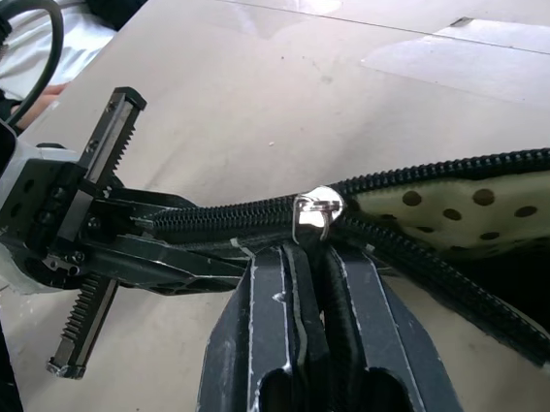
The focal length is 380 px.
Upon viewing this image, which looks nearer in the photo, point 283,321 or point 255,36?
point 283,321

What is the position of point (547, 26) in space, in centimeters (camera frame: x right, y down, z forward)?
(15.4, -10.1, 21.9)

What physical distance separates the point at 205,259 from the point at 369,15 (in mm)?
256

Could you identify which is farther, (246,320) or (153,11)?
(153,11)

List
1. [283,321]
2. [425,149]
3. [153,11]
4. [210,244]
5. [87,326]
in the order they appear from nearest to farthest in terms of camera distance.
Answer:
[283,321], [210,244], [87,326], [425,149], [153,11]

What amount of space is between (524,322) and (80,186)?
0.146 metres

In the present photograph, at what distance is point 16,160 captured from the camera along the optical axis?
0.488 ft

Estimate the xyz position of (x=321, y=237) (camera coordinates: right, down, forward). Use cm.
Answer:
(1.1, 0.7, 8.8)

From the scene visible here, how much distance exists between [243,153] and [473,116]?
0.146 m

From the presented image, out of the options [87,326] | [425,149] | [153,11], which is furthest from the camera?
[153,11]

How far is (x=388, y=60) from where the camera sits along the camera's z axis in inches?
10.25

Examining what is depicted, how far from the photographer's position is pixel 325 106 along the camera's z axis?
26.4 centimetres

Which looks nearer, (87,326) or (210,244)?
(210,244)

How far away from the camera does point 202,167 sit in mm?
288

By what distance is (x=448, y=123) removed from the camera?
0.217m

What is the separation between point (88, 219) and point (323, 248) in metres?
0.106

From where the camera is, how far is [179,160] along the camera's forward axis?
305 millimetres

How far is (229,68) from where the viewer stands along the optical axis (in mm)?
341

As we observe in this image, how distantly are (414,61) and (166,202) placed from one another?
0.630 ft

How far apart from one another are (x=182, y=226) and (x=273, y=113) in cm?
18.9

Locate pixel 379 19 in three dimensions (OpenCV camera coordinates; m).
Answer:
(0.077, -0.138, 0.284)

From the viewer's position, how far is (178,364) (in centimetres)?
21.5

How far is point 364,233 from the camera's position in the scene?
0.088m
